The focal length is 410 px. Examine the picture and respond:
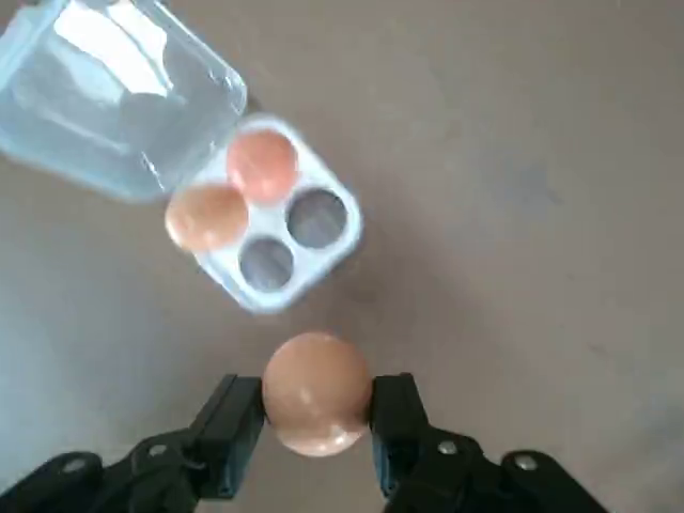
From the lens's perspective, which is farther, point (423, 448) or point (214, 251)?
point (214, 251)

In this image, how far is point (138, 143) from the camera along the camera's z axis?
25.5 centimetres

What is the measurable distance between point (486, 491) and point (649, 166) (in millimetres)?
266

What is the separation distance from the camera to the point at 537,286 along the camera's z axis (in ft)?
0.935

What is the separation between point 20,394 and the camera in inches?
13.86

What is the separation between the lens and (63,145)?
8.62 inches

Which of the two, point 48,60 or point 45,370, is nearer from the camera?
point 48,60

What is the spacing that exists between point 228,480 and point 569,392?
10.95 inches

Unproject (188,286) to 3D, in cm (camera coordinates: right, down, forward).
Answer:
(-11.9, 2.0, 31.5)

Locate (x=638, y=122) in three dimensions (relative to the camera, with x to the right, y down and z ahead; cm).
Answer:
(18.5, -8.7, 25.8)

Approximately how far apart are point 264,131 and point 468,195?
0.139m

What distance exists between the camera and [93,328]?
33.1 centimetres

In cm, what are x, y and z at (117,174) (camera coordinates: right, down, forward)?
(-13.6, -5.2, 24.6)

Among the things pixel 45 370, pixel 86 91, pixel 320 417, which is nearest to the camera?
pixel 320 417

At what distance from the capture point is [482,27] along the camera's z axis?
0.258m

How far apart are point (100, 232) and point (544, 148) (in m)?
0.324

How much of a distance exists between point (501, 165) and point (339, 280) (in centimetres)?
13.6

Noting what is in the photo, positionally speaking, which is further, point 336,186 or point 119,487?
point 336,186

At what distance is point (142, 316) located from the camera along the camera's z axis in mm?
324

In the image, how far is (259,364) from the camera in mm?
321

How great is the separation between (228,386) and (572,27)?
28.2 cm

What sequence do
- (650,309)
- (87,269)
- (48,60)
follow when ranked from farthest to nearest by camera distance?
(87,269) → (650,309) → (48,60)

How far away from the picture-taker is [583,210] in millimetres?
272
